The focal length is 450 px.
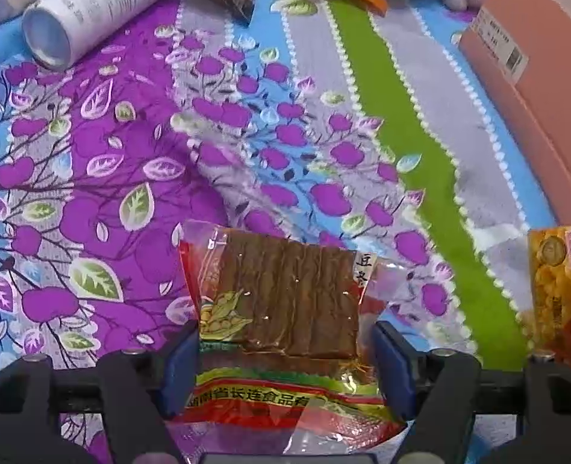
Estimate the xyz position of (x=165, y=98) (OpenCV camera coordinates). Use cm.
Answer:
(-7.5, -8.3, 26.7)

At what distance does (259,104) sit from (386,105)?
0.101m

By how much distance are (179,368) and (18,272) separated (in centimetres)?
14.1

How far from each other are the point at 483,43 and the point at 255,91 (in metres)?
0.233

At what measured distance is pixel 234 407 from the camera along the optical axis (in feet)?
0.430

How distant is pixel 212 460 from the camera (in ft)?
0.202

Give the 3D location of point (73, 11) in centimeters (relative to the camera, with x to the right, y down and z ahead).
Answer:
(-15.2, -15.7, 26.8)

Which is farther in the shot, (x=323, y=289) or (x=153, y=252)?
(x=153, y=252)

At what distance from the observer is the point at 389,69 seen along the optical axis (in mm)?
364

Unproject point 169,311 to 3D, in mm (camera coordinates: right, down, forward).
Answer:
(-56, 39, 211)

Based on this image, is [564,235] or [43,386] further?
[564,235]

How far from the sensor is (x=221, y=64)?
326mm

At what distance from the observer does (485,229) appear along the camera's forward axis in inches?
10.99

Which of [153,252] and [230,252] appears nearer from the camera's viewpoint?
[230,252]

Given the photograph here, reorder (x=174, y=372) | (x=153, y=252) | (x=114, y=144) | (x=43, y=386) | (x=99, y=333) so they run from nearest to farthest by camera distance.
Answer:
(x=43, y=386) < (x=174, y=372) < (x=99, y=333) < (x=153, y=252) < (x=114, y=144)

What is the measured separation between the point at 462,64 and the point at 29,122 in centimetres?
37.1

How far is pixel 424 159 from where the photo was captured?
305 mm

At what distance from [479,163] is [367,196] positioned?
10.9 cm

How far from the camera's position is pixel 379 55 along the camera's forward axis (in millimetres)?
372

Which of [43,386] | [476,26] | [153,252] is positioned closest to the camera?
[43,386]

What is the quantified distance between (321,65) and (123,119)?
0.568 ft

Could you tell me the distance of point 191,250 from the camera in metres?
0.153

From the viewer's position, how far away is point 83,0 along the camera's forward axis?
0.902ft
